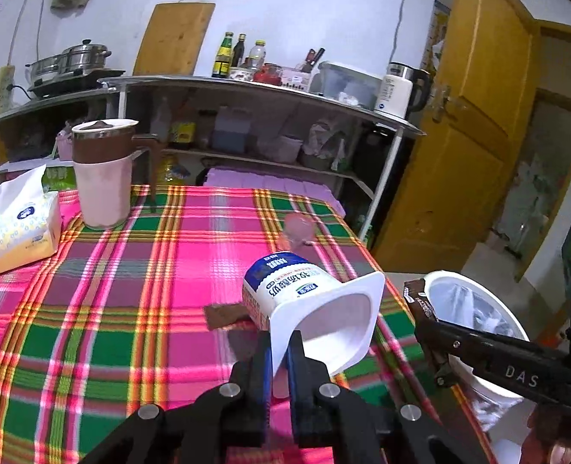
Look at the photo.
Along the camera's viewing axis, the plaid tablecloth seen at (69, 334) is 154 millimetres out.
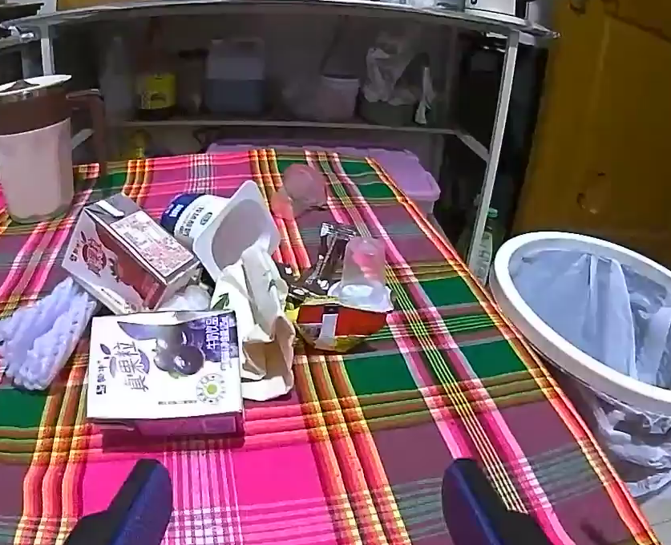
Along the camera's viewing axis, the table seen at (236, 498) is 196 millimetres out.
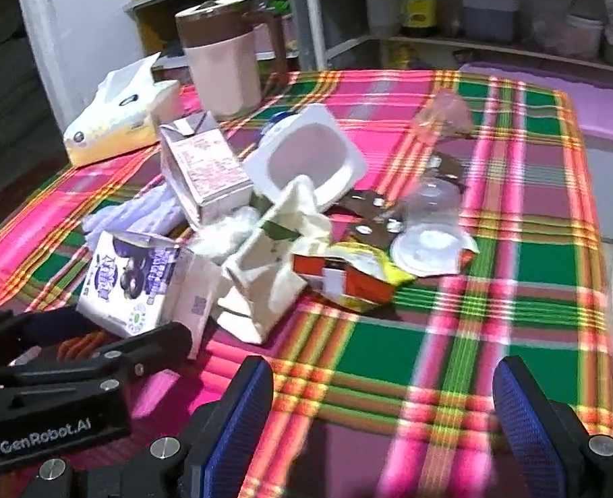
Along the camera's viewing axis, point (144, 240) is 198 millimetres out.
